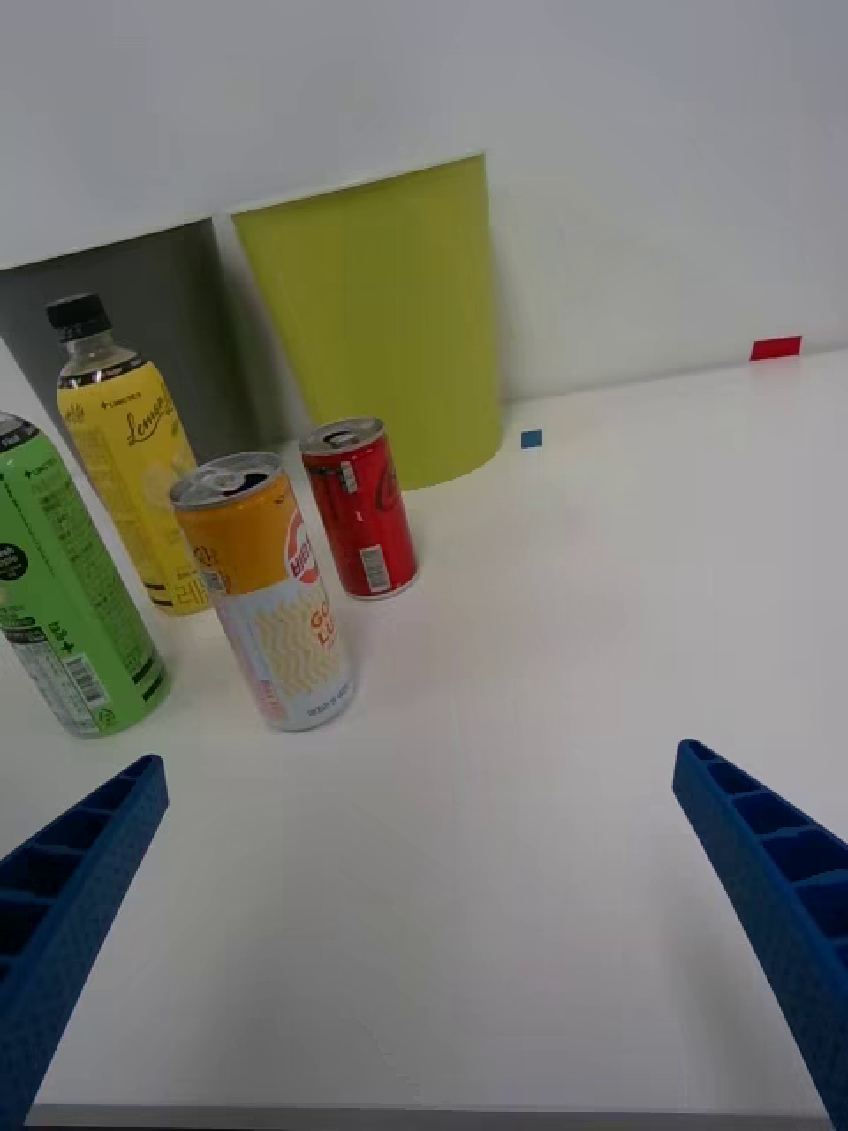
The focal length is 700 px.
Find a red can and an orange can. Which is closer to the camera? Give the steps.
Red can: at (363, 508), depth ≈ 40.9 cm
Orange can: at (269, 592), depth ≈ 31.0 cm
Depths: 31.0 < 40.9
Answer: orange can
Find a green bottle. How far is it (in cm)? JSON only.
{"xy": [60, 592], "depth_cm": 33.8}
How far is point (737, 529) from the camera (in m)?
0.43
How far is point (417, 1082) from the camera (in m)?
0.21
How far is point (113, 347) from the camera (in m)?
0.41
